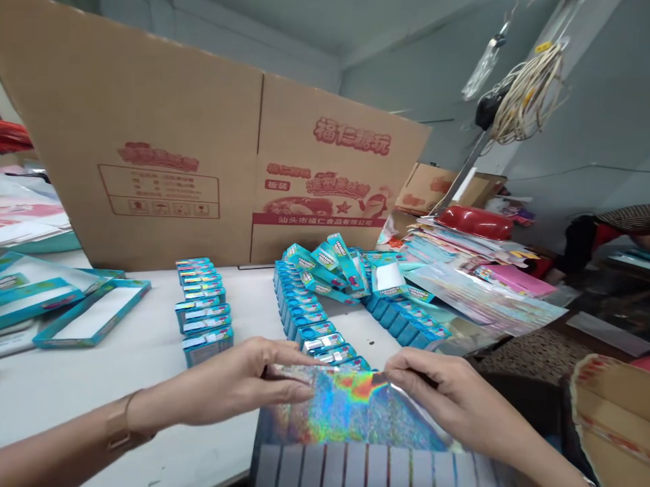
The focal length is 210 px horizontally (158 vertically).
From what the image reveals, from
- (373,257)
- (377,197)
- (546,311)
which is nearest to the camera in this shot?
(546,311)

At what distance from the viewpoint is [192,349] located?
370mm

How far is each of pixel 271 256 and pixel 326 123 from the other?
0.59 meters

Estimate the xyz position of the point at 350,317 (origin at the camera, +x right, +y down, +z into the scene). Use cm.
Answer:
(7.5, 28.8, 61.7)

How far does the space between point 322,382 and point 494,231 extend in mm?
874

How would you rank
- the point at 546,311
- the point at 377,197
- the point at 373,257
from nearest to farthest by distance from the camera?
the point at 546,311 < the point at 377,197 < the point at 373,257

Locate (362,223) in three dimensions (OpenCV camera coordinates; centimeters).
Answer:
(15.4, -11.0, 87.1)

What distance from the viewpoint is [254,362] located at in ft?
0.62

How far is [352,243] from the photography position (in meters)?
0.96

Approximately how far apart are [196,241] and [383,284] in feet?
2.14

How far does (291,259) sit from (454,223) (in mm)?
670

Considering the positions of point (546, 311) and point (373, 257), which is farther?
point (373, 257)

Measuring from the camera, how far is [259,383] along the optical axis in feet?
0.60

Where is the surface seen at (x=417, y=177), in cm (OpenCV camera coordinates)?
(46.4, -43.9, 104.6)

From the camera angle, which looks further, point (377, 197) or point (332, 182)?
point (377, 197)

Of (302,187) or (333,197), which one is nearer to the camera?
(302,187)

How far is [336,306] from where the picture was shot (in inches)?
25.56

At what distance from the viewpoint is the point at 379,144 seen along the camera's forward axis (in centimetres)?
66.3

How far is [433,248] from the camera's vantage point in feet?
2.90

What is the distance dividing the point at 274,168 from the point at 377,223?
0.50 metres

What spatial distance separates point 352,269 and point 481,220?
0.57 meters

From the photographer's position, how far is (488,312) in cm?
57.8

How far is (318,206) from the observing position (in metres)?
0.74
